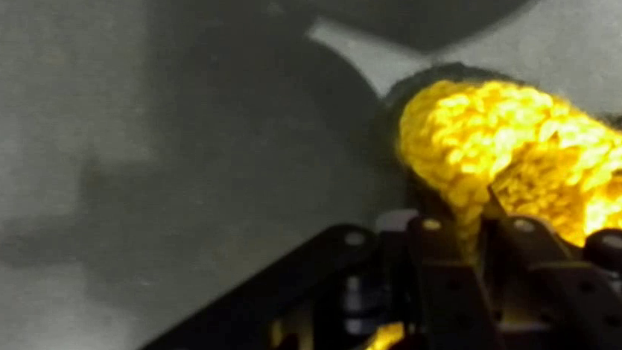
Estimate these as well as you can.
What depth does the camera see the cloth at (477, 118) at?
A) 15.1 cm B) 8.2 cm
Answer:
A
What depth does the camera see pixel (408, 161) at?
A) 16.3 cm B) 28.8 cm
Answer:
A
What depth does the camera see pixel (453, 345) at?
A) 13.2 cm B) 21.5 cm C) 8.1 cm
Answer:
C
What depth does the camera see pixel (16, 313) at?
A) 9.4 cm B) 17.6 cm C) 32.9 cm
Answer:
B
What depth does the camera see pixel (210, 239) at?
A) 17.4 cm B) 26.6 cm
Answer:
A
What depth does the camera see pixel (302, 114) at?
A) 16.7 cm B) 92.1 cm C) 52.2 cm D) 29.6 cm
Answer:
A
